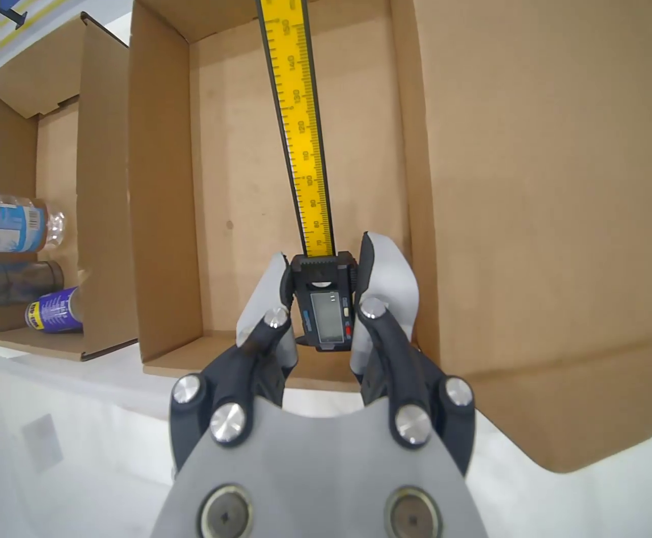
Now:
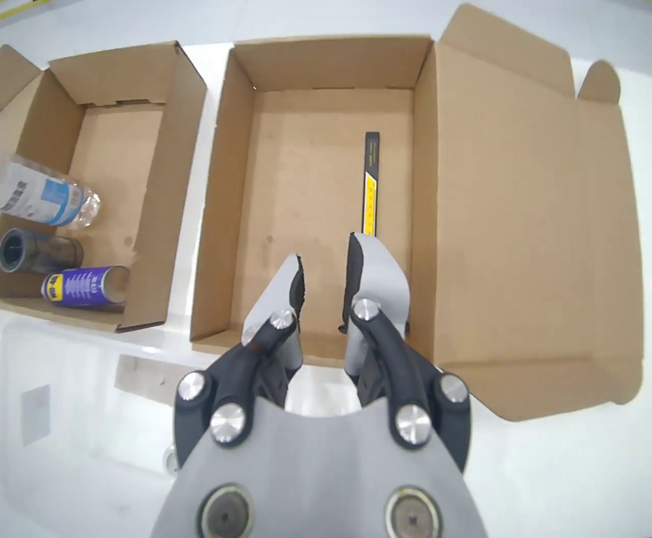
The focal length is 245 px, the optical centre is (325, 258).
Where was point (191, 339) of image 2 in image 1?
[144, 360]
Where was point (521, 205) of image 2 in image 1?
[573, 110]
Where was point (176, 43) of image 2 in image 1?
[83, 14]
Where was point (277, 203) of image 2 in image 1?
[232, 179]
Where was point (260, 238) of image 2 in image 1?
[220, 226]
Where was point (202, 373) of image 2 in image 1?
on the gripper
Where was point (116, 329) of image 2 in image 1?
[81, 357]
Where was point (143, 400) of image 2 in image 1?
[143, 416]
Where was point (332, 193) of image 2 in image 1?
hidden
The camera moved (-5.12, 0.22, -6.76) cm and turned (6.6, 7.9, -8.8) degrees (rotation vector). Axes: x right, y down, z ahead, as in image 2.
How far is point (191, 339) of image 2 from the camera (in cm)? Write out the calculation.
Same point in image 1: (144, 360)
Lens distortion: too large to triangulate
Estimated depth ≈ 21.8 cm
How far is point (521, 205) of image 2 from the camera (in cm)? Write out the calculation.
Same point in image 1: (573, 110)
Lens distortion: too large to triangulate
Estimated depth ≈ 22.3 cm
